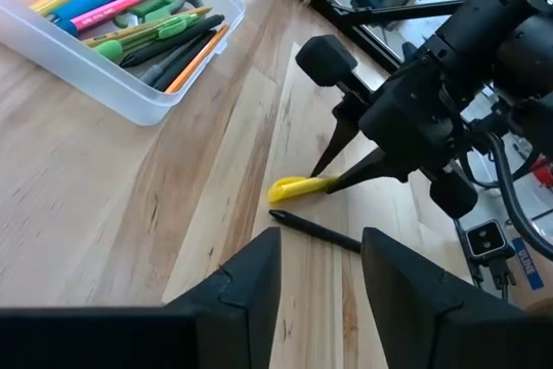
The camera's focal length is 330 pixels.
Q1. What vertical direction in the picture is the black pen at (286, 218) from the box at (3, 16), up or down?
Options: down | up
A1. down

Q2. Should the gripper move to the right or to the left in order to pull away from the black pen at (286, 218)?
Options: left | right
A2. right

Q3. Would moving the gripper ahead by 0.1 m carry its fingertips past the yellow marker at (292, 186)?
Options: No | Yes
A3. No

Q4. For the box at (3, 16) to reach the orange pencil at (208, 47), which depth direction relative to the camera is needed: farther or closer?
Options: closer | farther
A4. farther

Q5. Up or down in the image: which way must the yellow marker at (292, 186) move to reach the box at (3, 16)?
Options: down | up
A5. up

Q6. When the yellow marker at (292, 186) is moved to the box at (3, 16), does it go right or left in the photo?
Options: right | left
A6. left

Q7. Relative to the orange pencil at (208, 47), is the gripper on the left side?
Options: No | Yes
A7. No

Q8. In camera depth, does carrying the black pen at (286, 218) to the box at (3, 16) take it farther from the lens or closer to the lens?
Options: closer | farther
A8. closer

